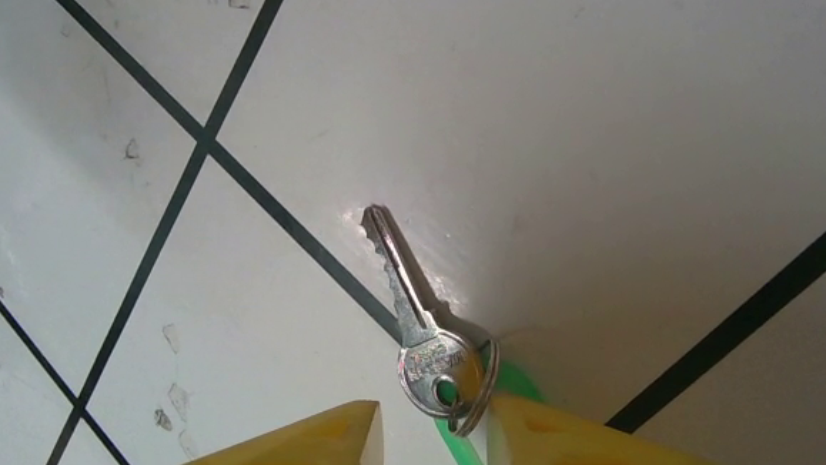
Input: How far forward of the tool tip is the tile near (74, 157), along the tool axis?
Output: 70 mm
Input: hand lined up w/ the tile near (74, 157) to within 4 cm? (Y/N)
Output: N
